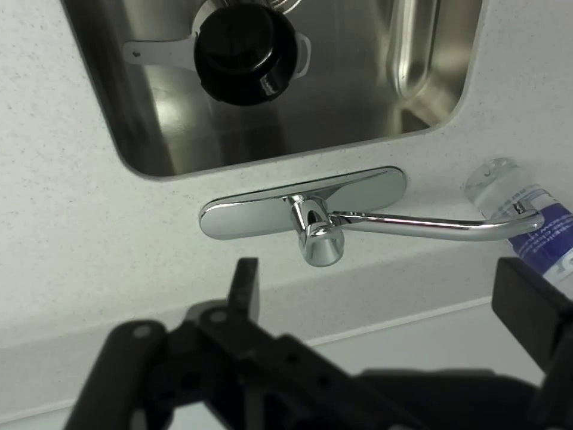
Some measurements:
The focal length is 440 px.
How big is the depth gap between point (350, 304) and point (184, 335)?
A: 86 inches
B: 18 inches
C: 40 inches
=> B
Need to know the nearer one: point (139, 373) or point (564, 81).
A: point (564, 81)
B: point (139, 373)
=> B
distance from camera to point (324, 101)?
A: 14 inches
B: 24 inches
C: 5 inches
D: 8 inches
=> B
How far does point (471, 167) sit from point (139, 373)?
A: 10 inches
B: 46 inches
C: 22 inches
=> C
